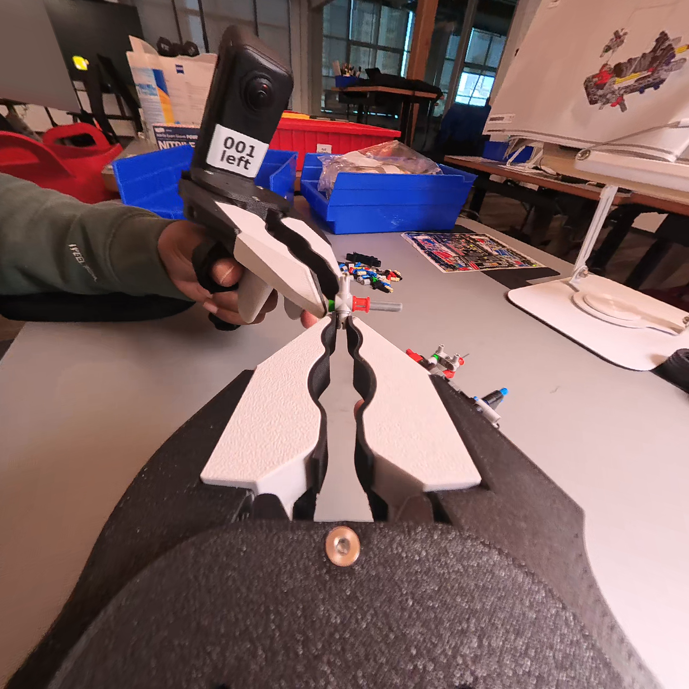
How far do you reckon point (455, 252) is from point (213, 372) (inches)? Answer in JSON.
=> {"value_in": 17.7}
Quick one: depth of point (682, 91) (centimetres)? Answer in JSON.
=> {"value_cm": 26.4}
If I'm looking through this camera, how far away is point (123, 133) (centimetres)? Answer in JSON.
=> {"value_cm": 411.4}
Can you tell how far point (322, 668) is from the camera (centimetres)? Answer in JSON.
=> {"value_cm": 3.8}
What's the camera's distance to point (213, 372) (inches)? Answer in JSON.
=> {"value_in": 9.7}
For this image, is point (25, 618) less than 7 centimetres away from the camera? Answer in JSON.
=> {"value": false}
